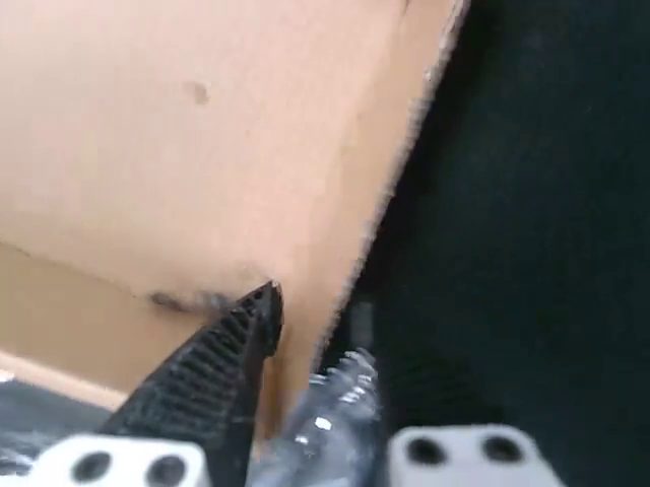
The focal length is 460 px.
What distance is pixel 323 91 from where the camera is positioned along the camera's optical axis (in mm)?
142

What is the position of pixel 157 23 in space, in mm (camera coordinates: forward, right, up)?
(136, -47, 63)

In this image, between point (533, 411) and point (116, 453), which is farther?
point (533, 411)

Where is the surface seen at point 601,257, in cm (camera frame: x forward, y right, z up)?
(16.0, 9.7, -0.7)

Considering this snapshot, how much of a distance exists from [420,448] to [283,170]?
9.4 centimetres

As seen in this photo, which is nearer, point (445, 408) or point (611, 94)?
point (445, 408)

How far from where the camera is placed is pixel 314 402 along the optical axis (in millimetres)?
162

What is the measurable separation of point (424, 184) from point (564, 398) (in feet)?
0.31

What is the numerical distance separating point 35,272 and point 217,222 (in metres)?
0.06

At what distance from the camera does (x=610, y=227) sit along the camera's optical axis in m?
0.16

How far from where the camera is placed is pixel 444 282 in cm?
15.8

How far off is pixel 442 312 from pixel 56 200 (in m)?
0.13

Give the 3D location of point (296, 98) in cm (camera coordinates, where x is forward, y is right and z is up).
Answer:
(14.2, -0.7, 4.2)

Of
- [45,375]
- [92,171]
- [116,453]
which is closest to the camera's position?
[116,453]

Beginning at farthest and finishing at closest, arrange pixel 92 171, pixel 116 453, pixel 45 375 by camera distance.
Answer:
1. pixel 92 171
2. pixel 45 375
3. pixel 116 453

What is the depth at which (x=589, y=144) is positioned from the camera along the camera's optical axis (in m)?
0.15

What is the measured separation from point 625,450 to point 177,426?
174 mm

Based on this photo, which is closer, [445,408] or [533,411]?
[445,408]

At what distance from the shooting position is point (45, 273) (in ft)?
0.48

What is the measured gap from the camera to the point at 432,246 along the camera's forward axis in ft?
0.51

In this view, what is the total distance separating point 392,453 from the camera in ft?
0.25

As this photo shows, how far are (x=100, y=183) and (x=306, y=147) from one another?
66mm

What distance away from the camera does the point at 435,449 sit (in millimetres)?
78
